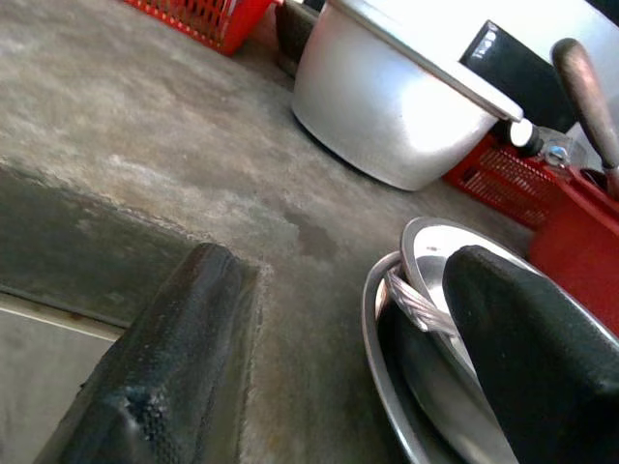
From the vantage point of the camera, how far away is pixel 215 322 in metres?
0.074

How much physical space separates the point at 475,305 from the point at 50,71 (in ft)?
0.894

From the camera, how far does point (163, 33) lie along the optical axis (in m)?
0.417

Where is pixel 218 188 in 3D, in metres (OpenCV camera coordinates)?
(-0.055, -0.023, 0.233)

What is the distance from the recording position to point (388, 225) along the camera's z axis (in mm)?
322

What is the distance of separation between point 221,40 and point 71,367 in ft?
1.239

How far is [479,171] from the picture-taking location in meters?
0.528

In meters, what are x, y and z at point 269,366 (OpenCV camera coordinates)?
(-0.016, 0.054, 0.152)

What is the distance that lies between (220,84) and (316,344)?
294mm

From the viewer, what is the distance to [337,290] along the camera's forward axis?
0.213 metres

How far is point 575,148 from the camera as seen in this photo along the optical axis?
1.397 feet

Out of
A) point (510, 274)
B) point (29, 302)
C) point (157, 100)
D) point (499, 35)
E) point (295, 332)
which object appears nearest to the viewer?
point (510, 274)

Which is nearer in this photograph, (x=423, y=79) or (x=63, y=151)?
(x=63, y=151)

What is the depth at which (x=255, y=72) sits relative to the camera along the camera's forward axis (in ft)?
1.576

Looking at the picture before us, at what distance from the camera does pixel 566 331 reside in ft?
0.211

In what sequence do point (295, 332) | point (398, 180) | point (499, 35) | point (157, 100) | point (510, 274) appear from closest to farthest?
point (510, 274) → point (295, 332) → point (157, 100) → point (398, 180) → point (499, 35)

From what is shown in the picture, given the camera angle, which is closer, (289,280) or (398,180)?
(289,280)

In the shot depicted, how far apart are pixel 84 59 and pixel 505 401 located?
1.042 feet

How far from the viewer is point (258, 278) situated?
19.1 cm

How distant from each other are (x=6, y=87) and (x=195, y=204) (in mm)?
115

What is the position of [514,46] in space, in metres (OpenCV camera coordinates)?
(0.353, -0.314, 0.681)

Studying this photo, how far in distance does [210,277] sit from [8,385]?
0.828 feet

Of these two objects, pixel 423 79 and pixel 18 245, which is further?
pixel 423 79
